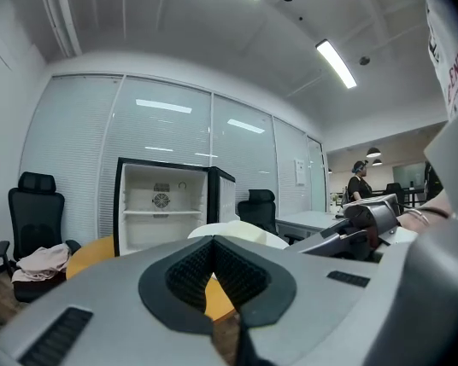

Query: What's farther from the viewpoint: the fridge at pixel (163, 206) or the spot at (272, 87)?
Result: the spot at (272, 87)
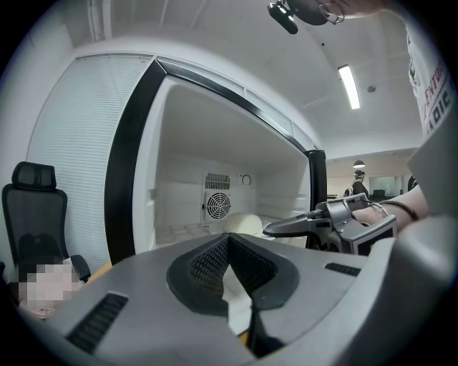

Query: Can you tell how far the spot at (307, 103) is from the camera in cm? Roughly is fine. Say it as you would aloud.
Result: one hundred sixty-seven centimetres
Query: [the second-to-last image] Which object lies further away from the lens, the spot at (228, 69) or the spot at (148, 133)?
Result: the spot at (228, 69)
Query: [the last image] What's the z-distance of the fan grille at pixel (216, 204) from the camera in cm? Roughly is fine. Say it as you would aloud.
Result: thirty-two centimetres
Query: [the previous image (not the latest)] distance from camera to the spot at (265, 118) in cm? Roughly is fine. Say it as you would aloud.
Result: one hundred seventy-nine centimetres
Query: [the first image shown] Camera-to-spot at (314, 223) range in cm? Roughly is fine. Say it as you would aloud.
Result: one hundred twenty-eight centimetres
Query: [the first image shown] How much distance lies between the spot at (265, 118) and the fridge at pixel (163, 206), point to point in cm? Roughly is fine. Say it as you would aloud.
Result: one hundred eighty-five centimetres
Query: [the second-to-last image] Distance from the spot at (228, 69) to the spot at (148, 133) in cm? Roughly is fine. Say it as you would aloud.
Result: one hundred fifty-six centimetres
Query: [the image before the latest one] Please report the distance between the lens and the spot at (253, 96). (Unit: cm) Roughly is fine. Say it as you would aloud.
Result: one hundred seventy-one centimetres
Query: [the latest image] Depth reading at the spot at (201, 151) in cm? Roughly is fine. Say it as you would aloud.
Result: twenty-five centimetres
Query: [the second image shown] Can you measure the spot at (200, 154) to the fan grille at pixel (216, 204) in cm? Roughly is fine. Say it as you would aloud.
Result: fifteen centimetres
